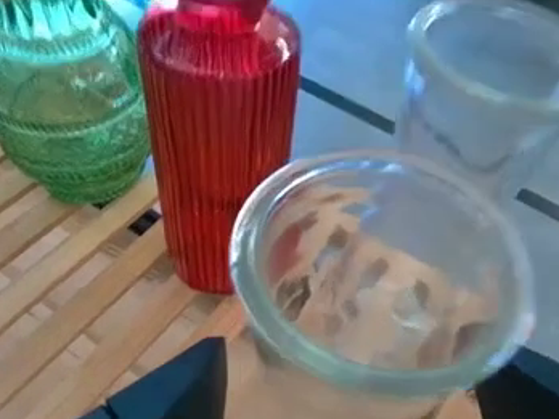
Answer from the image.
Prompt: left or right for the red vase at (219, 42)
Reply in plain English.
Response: In this image, the red vase at (219, 42) sits on the gripper's left.

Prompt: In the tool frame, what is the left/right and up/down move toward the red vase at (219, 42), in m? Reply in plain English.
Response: To line the gripper up with the red vase at (219, 42) in its own frame, it should move 0.035 m to the left and 0.064 m up.

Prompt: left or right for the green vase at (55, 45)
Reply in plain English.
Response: In this image, the green vase at (55, 45) sits on the gripper's left.

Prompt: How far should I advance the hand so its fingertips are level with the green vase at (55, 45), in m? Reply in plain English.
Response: Projected onto the approach axis, the distance from the fingertips to the green vase at (55, 45) comes to 0.115 m.

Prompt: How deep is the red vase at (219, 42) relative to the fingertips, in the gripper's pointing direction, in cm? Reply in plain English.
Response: The fingertips would draw level with the red vase at (219, 42) after a forward move of 6.7 cm.

